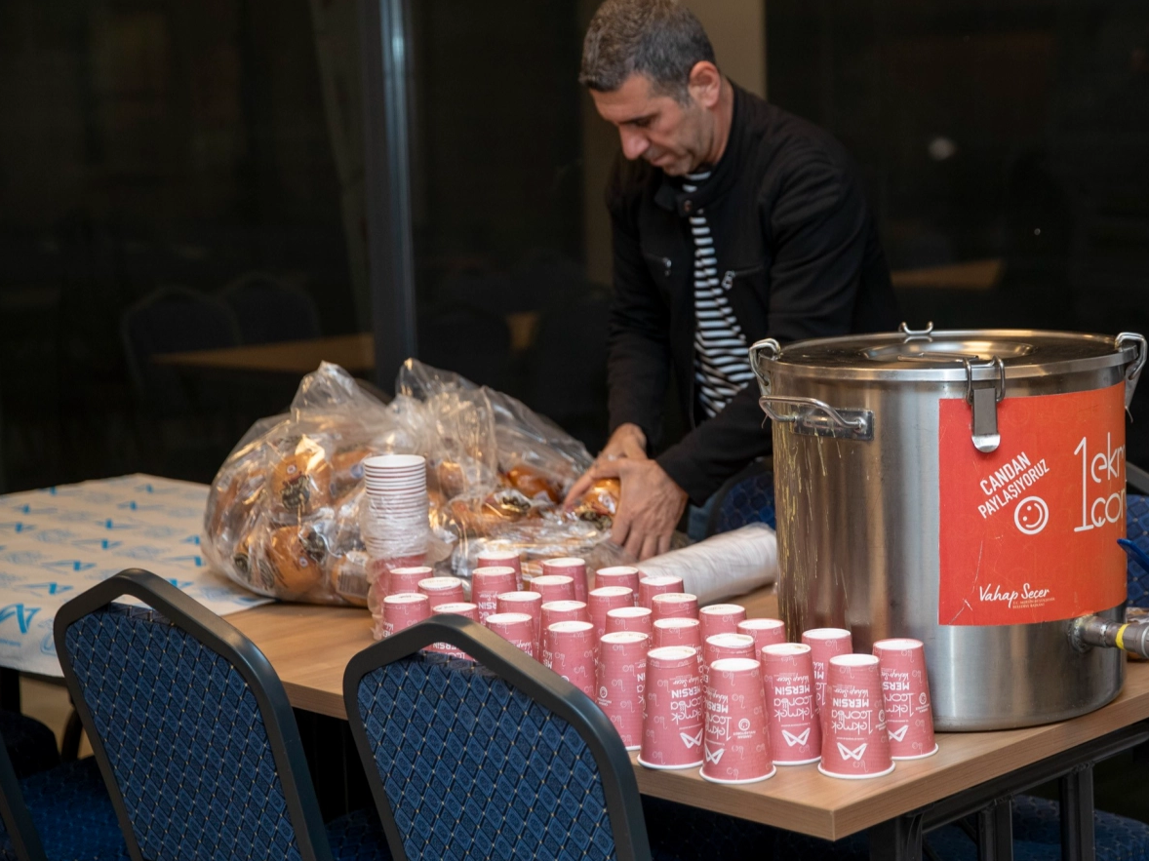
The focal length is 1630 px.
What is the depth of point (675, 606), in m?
1.647
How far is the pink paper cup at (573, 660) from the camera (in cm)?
154.9
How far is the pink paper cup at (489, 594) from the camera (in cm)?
176.9
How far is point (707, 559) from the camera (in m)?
2.020
